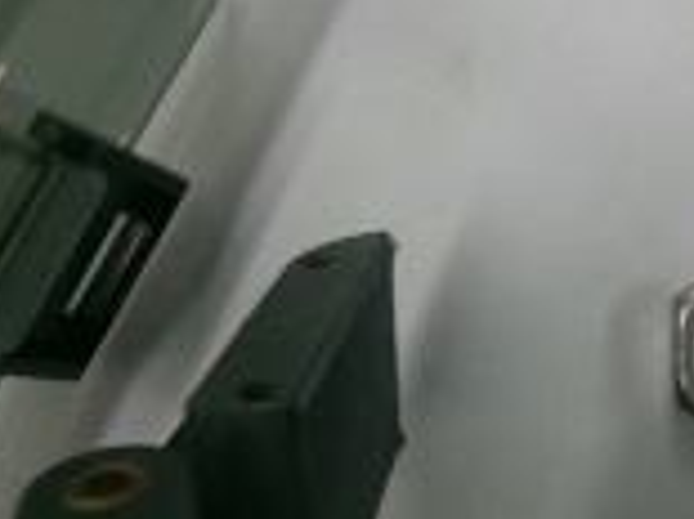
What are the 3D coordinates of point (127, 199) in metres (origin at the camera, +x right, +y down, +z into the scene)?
(-0.023, -0.007, 0.113)

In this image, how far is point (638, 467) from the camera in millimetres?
108

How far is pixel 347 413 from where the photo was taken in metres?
0.076

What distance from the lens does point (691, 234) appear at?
109 mm

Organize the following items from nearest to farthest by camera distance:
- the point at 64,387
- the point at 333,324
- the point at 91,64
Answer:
the point at 333,324 → the point at 91,64 → the point at 64,387

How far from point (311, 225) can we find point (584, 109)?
0.119ft

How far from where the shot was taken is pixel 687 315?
0.333 ft

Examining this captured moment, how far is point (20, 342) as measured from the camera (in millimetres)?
108

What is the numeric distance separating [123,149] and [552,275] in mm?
52

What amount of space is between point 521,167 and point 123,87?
0.046 meters

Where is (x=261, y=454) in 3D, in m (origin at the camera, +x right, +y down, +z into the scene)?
(-0.005, 0.013, 0.066)

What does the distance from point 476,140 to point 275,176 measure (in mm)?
25

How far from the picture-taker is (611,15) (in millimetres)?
115

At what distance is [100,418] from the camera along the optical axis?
127mm

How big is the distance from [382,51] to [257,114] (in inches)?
0.69

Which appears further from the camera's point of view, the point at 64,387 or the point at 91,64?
the point at 64,387

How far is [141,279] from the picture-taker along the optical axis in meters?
0.128

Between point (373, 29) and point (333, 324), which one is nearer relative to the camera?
point (333, 324)

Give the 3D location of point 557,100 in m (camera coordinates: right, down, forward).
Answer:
(0.026, -0.019, 0.116)

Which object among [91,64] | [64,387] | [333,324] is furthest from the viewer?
[64,387]

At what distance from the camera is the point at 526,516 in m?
0.111
